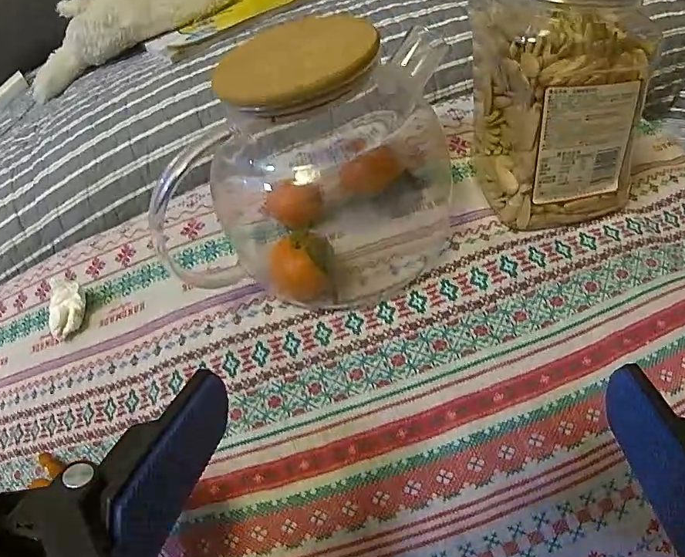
How much depth separates the surface at (343,189) from the surface at (477,264)? Roughly is fine. Reply in plain English.
The surface at (477,264) sits deeper in the scene than the surface at (343,189), by 35 mm.
From the camera, how far is the surface at (504,233)? Roughly is fine. Reply in plain English.
The range from the camera to the surface at (504,233) is 269 mm.
Find a matt cork lid. Give the pixel, then the depth in millimetres. Not visible? Then just say 'NOT_FOUND'.
(296,61), 201 mm
Locate the table and estimate the distance from the camera (millimetres). Not visible? Then just say 'NOT_FOUND'.
(504,427), 199 mm
